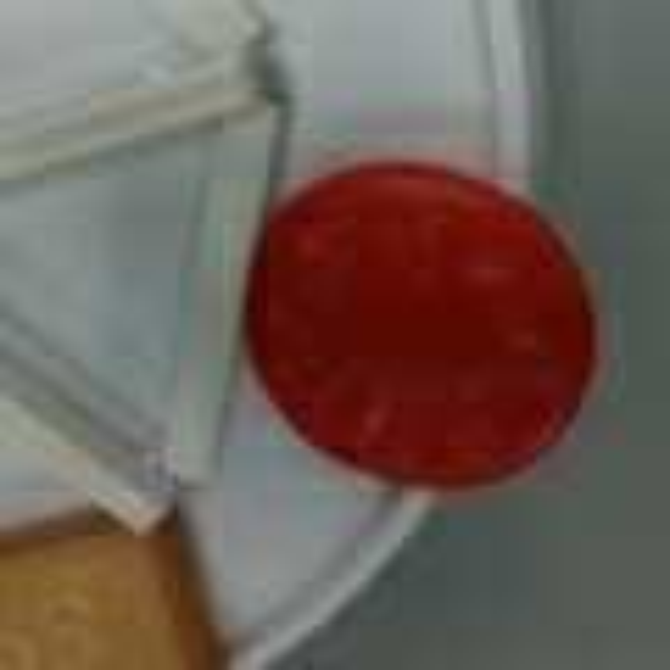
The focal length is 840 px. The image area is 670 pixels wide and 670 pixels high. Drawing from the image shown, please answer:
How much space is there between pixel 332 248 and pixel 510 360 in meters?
0.039

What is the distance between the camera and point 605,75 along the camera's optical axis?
233 millimetres

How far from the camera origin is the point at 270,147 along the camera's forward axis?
15.2 centimetres

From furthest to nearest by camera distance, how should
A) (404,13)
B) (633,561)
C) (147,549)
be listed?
(633,561)
(147,549)
(404,13)

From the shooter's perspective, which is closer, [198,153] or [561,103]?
[198,153]

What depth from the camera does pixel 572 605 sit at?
0.297 m

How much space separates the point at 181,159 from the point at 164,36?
0.022 m

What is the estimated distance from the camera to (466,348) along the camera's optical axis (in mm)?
159

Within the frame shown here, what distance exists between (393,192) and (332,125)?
1.8cm

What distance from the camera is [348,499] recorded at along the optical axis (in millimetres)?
190

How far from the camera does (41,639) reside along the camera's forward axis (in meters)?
0.190

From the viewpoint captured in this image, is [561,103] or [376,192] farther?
[561,103]

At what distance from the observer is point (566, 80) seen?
23.3 centimetres

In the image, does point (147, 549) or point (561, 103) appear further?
point (561, 103)

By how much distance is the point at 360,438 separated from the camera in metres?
0.171

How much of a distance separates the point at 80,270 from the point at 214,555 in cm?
7.3

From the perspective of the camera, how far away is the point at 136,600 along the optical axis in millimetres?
185

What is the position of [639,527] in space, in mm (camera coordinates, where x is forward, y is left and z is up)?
(286, -93, -56)

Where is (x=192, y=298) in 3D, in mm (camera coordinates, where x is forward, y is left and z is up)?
(164, 33, 12)

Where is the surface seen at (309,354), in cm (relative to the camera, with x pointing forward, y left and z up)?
(16.8, 1.1, 0.1)

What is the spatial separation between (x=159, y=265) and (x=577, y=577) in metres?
0.194

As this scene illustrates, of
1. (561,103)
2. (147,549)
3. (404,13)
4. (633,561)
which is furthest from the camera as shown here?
(633,561)
